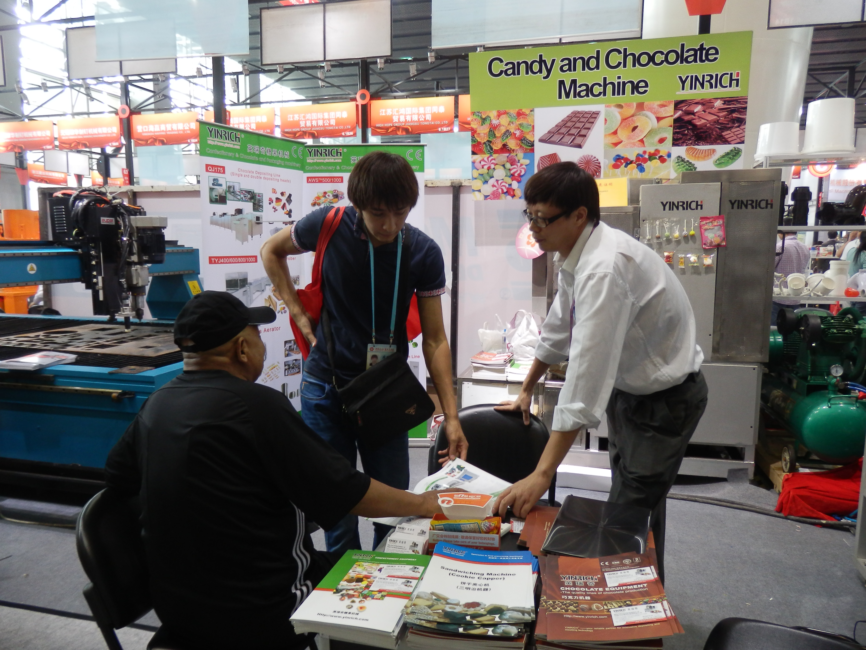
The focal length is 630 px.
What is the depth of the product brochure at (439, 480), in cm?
166.7
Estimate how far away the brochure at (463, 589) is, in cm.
123.8
